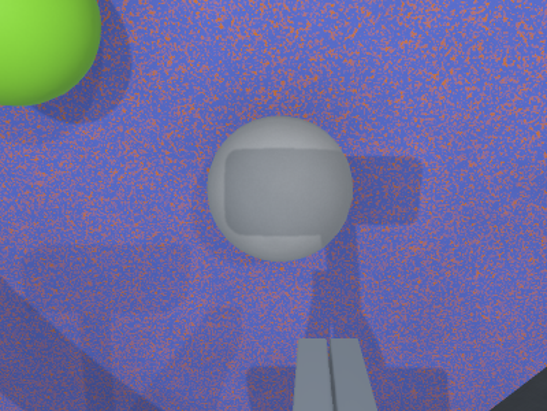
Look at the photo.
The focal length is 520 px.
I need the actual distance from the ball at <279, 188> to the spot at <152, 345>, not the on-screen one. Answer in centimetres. approx 17.3 cm
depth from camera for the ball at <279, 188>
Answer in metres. Somewhere near 0.178 m.
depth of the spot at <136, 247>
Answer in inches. 10.5 in, roughly.
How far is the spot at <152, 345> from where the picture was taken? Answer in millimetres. About 310 mm.
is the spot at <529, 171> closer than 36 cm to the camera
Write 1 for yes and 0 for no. 1
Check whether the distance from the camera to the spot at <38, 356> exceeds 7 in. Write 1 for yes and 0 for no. 1
